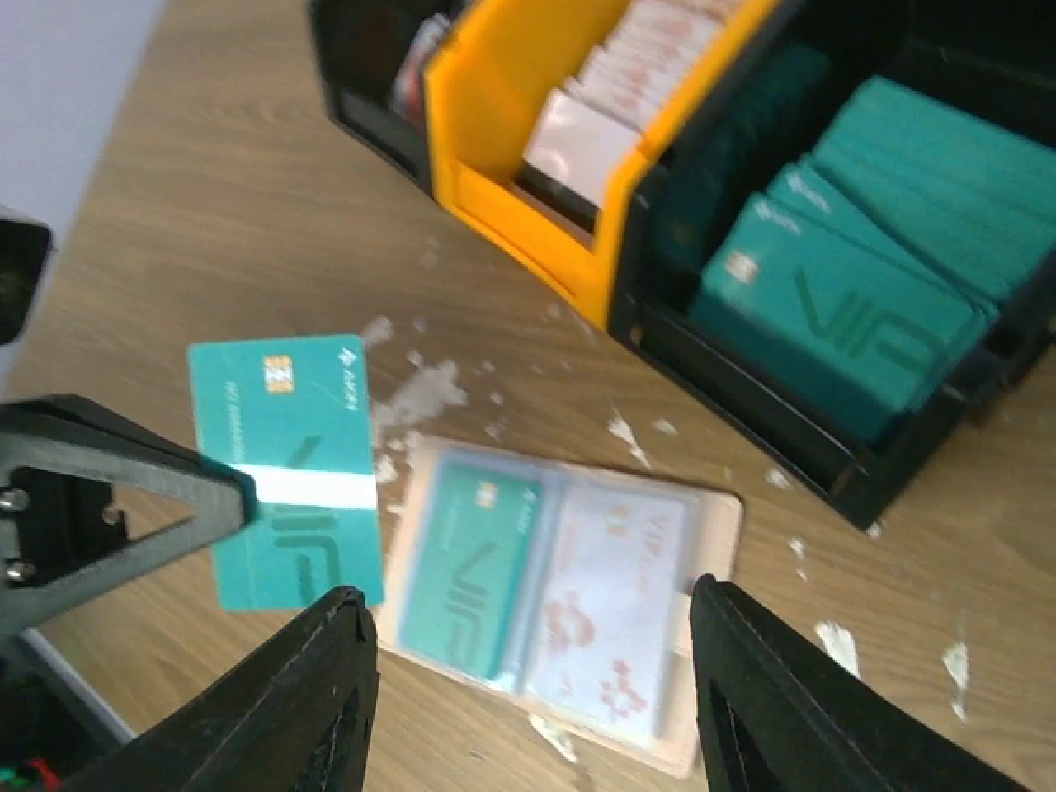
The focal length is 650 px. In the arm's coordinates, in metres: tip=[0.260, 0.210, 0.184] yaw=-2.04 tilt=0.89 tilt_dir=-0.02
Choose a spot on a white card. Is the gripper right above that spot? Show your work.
White card: pixel (603, 636)
Where the gripper would land: (752, 611)
Offset right in the picture ≈ -0.056 m
Offset up in the picture ≈ -0.009 m
Picture right, in the arm's axes = (cos(yaw), sin(yaw)) = (cos(-2.04), sin(-2.04)) = (-0.452, -0.892)
Picture up, in the arm's axes = (-sin(yaw), cos(yaw)) = (0.892, -0.452)
Move = offset right * picture right + offset up * picture up = -0.056 * (-0.452, -0.892) + (-0.009) * (0.892, -0.452) = (0.017, 0.054) m
Target = tip + move = (0.260, 0.210) + (0.017, 0.054) = (0.277, 0.264) m
Distance to move = sqrt(0.017^2 + 0.054^2) = 0.057 m
Lined up (within 0.02 m)? 0.057 >= 0.02, so no
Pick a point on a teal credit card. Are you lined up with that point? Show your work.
Teal credit card: pixel (482, 520)
Where the gripper would land: (752, 611)
Offset right in the picture ≈ -0.112 m
Offset up in the picture ≈ 0.040 m
Picture right, in the arm's axes = (cos(yaw), sin(yaw)) = (cos(-2.04), sin(-2.04)) = (-0.452, -0.892)
Picture up, in the arm's axes = (-sin(yaw), cos(yaw)) = (0.892, -0.452)
Move = offset right * picture right + offset up * picture up = -0.112 * (-0.452, -0.892) + 0.040 * (0.892, -0.452) = (0.086, 0.082) m
Target = tip + move = (0.260, 0.210) + (0.086, 0.082) = (0.346, 0.292) m
Distance to move = sqrt(0.086^2 + 0.082^2) = 0.119 m
Lined up (within 0.02 m)? 0.119 >= 0.02, so no
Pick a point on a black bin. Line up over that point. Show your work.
Black bin: pixel (980, 56)
Where the gripper would land: (752, 611)
Offset right in the picture ≈ 0.108 m
Offset up in the picture ≈ 0.199 m
Picture right, in the arm's axes = (cos(yaw), sin(yaw)) = (cos(-2.04), sin(-2.04)) = (-0.452, -0.892)
Picture up, in the arm's axes = (-sin(yaw), cos(yaw)) = (0.892, -0.452)
Move = offset right * picture right + offset up * picture up = 0.108 * (-0.452, -0.892) + 0.199 * (0.892, -0.452) = (0.129, -0.186) m
Target = tip + move = (0.260, 0.210) + (0.129, -0.186) = (0.389, 0.024) m
Distance to move = sqrt(0.129^2 + (-0.186)^2) = 0.226 m
Already lined up (within 0.02 m)? 0.226 >= 0.02, so no
